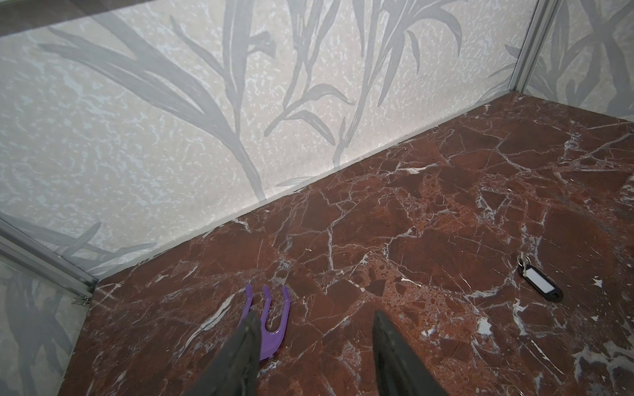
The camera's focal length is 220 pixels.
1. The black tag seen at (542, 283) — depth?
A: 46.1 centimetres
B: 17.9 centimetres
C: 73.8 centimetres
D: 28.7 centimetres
D
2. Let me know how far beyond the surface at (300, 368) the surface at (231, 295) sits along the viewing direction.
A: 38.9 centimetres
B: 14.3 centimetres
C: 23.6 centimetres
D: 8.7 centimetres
D
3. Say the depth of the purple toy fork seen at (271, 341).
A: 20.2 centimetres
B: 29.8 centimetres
B
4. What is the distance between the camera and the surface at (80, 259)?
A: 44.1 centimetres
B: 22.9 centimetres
A
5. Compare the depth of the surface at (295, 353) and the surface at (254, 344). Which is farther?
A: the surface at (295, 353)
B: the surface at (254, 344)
A
